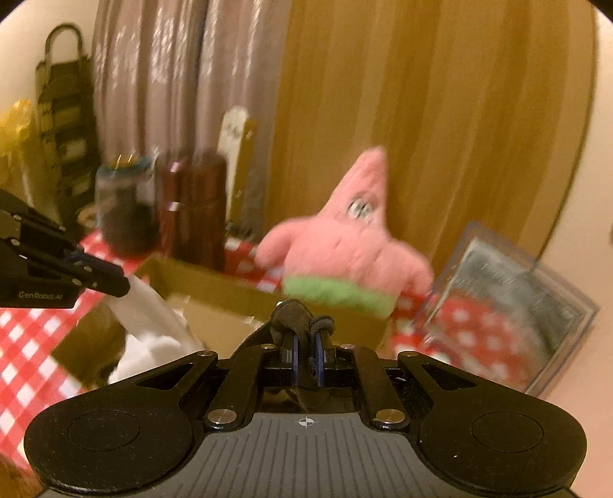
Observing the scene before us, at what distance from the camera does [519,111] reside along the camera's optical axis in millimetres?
283

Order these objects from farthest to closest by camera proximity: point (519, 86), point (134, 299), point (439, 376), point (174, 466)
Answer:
point (519, 86) → point (134, 299) → point (439, 376) → point (174, 466)

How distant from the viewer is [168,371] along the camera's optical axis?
7.5cm

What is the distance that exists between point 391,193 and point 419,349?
0.769 feet

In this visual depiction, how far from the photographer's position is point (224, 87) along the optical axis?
46.56 inches

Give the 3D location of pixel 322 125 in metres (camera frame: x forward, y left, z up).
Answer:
(0.391, -0.024, 0.208)

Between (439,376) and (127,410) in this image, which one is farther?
(439,376)

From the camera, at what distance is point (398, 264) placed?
1.145 feet

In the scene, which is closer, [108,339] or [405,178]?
[108,339]

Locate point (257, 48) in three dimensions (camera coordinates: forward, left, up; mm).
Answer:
(1010, 221, 979)

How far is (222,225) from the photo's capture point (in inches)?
16.07

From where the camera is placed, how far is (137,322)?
0.738ft

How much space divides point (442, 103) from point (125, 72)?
1.837 metres

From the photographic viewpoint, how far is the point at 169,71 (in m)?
1.155

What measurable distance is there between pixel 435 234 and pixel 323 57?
32.4cm

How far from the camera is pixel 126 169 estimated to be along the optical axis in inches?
15.03

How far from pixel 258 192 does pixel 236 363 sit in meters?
1.329

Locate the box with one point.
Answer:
(215, 291)
